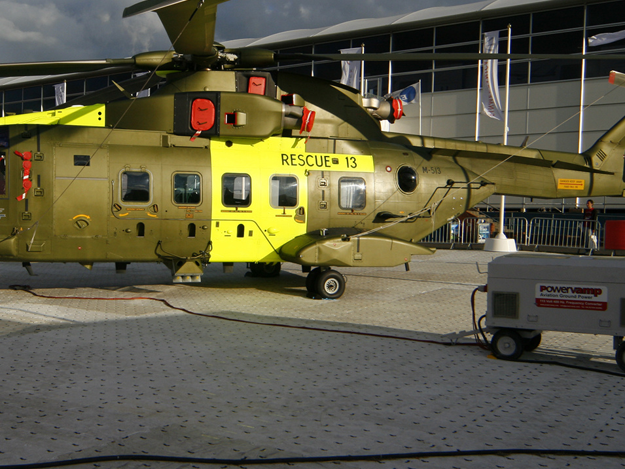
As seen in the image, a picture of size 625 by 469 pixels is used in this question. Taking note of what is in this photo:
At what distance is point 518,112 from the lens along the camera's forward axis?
99.4 feet

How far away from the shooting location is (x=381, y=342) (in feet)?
27.7

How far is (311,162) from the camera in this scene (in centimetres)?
1250

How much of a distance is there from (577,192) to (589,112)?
53.0ft

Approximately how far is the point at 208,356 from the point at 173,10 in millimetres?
4743

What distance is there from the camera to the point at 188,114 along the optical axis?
11.7 m

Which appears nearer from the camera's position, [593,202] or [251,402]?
[251,402]

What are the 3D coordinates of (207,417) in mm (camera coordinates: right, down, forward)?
(-940, 1621, 5290)

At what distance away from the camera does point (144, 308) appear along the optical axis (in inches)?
427

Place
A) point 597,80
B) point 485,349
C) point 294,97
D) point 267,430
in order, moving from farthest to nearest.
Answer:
point 597,80 > point 294,97 > point 485,349 > point 267,430

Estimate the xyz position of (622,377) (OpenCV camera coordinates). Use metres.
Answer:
(3.49, 1.61, 6.97)

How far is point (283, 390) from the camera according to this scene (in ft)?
20.3

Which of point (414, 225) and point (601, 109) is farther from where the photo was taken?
point (601, 109)

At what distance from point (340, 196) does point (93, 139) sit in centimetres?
516

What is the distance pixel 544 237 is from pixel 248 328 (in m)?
21.2

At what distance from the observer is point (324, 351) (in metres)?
7.85

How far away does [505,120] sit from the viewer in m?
24.3

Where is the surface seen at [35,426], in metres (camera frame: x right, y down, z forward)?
(-2.33, 1.61, 4.93)

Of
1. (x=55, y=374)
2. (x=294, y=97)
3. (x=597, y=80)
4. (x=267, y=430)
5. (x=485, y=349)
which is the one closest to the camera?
(x=267, y=430)

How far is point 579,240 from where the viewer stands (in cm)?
2603

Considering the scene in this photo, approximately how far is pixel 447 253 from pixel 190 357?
17.6m

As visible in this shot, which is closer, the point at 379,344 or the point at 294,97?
the point at 379,344

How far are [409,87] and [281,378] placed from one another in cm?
2107
